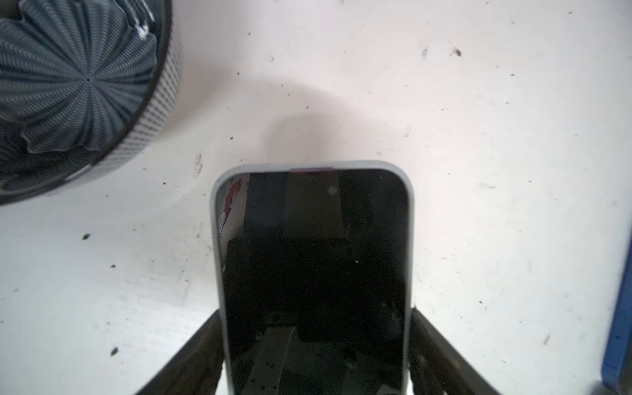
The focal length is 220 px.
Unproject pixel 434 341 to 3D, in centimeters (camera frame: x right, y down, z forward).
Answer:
(4.0, 4.6, 7.4)

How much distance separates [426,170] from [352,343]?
0.11m

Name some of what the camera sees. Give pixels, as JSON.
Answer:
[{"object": "grey phone case", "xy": [216, 241]}, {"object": "cased phone", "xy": [314, 260]}]

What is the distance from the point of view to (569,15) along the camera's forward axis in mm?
162

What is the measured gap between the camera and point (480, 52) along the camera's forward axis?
0.495 feet

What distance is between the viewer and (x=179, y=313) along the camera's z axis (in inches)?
4.69

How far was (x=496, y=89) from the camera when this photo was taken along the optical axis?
152 millimetres

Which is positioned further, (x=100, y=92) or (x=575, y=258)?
(x=575, y=258)

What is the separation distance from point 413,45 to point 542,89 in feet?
0.33

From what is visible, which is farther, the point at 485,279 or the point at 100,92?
the point at 485,279

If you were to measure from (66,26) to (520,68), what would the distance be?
0.26 metres

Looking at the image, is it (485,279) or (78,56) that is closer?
(78,56)

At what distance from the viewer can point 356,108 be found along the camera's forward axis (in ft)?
0.45

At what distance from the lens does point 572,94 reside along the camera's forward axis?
6.30 inches

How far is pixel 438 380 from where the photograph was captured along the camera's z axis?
70 millimetres

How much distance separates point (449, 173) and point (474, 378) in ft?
0.37

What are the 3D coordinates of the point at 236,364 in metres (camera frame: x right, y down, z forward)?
(-0.029, 0.059, 0.082)

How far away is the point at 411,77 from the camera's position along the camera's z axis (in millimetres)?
143
